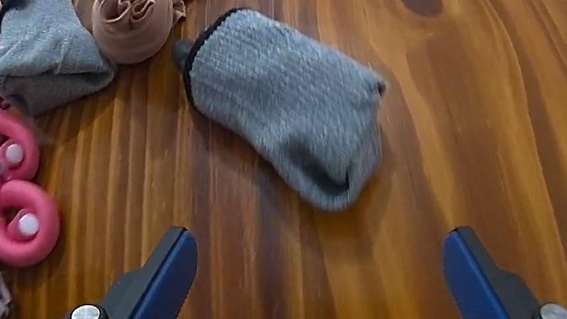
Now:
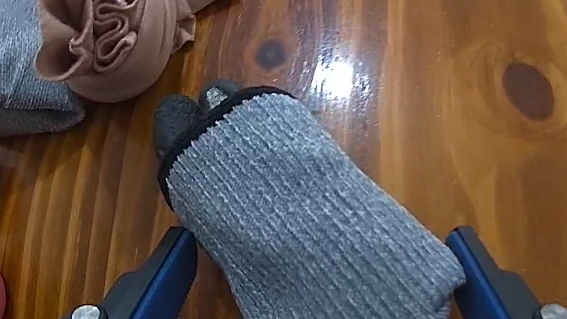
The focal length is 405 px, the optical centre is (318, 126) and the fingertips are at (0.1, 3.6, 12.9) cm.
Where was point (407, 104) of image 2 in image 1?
[337, 24]
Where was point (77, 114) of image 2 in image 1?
[109, 74]
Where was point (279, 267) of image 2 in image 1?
[268, 85]
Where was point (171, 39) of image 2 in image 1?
[171, 13]
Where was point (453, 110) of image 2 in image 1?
[369, 21]
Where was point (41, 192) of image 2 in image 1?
[84, 138]
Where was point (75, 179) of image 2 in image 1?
[111, 121]
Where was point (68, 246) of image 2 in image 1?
[111, 167]
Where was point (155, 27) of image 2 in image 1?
[163, 0]
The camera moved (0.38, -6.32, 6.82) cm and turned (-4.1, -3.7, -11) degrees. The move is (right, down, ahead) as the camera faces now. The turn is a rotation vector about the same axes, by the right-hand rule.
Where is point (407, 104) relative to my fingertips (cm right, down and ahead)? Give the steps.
Match in image 1: (337, 24)
Lens distortion: small
With the camera's turn undone = (337, 24) rotated by (4.1, 3.7, 11) degrees = (386, 0)
Shift in y = 0 - 104 = -104 px
Pixels from centre = 0 - 126 = -126 px
Depth = (focal length * move down - pixels from centre * move ahead) / shift = (405 * (-6.32) - (-126) * 6.82) / (-104) = (-2559.6 - (-859.32)) / (-104) = -1700.28 / (-104) = 16.3 cm
Right of the camera = (x - centre x) * depth / focal length = (407 - 318) * 16.3 / 405 = 3.6 cm
Down from the camera = (y - centre y) * depth / focal length = (104 - 126) * 16.3 / 405 = -0.9 cm
Offset = (right, down, depth) - fingertips = (3.6, -0.9, 16.3) - (0.1, 3.6, 12.9) = (3.5, -4.5, 3.4) cm
Between the fingers? no
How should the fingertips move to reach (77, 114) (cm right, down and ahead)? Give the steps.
Match in image 1: (109, 74)
Lens distortion: too large to triangulate
Estimated depth ~ 15.5 cm
Right of the camera ~ -10.6 cm
Down from the camera ~ -0.5 cm
Offset = (right, down, depth) - fingertips = (-10.6, -0.5, 15.5) - (0.1, 3.6, 12.9) = (-10.7, -4.1, 2.6) cm
Between the fingers? no
